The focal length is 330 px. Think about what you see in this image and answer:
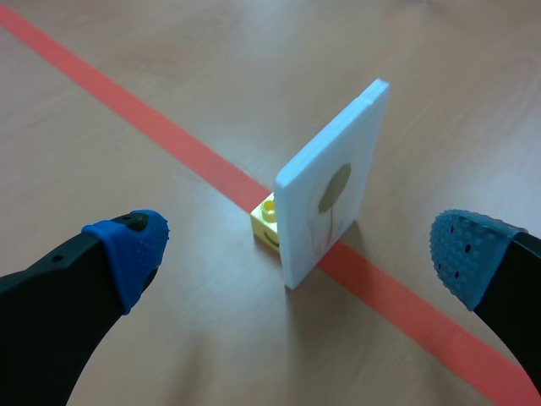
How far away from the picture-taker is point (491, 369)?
0.142 meters

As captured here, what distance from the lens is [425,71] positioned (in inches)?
10.05

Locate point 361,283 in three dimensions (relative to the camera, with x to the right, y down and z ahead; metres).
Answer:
(0.043, 0.036, 0.163)

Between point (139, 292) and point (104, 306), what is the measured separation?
1.3cm

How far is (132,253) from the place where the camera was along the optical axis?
0.299 ft

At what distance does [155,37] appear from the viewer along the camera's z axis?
0.286 meters

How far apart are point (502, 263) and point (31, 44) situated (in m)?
0.366

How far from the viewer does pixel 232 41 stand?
0.919ft

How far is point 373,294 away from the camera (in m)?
0.160

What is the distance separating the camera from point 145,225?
0.097 metres

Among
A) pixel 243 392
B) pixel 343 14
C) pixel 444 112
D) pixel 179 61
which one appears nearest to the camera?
pixel 243 392

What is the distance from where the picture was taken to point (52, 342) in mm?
68

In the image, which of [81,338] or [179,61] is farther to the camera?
[179,61]

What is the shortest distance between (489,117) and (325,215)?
171mm

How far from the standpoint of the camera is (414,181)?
198mm

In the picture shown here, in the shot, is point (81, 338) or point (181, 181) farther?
point (181, 181)

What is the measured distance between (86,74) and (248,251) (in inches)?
8.04

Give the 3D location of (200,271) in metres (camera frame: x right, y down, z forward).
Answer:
(-0.037, 0.031, 0.168)

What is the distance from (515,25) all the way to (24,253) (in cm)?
40.8

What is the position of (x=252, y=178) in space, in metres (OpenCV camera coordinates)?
(-0.013, -0.019, 0.200)

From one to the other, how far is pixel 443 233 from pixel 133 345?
13.7 cm

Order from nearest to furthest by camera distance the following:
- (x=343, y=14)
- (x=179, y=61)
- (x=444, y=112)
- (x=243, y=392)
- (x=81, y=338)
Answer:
(x=81, y=338), (x=243, y=392), (x=444, y=112), (x=179, y=61), (x=343, y=14)

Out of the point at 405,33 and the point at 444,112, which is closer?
the point at 444,112
